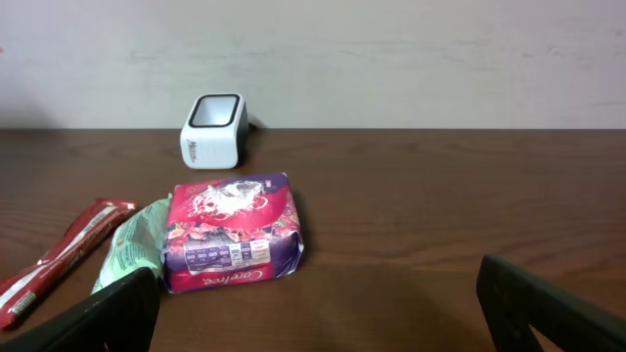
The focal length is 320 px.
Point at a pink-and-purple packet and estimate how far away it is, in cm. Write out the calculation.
Position in the image: (233, 241)
Opposite edges: (165, 240), (298, 221)
Span in the image = sqrt((298 - 165)^2 + (240 - 221)^2) = 134 px
True span: about 12.0 cm
Distance = focal length * true span / span in the image = 320 * 12.0 / 134 = 28.7 cm
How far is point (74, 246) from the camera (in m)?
0.336
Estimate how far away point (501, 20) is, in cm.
48.2
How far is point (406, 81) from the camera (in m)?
0.546
